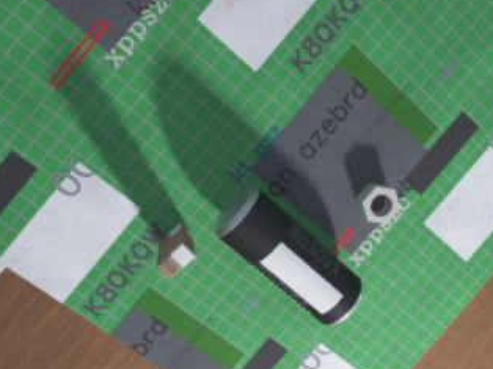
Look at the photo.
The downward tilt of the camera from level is 77°.
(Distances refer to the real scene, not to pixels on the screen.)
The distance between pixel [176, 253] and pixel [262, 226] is 7.0 cm.
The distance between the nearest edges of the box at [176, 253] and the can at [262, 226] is 1.9 cm.
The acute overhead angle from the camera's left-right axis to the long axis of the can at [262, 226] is 43°.
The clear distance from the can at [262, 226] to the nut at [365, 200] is 4.3 cm.
